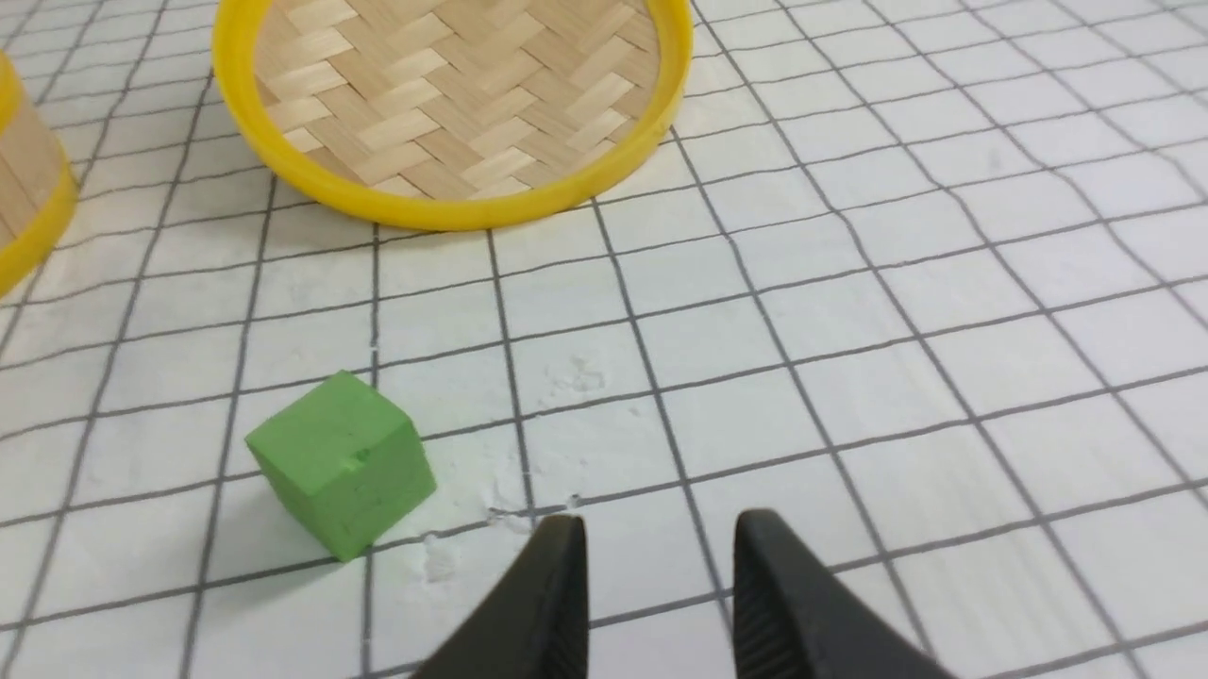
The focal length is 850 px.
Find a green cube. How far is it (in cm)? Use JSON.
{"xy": [337, 446], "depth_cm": 23.7}
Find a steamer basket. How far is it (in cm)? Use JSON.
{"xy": [450, 114], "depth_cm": 41.1}
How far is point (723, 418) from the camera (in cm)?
28.3
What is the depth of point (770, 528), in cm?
10.9
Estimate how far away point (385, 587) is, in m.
0.244
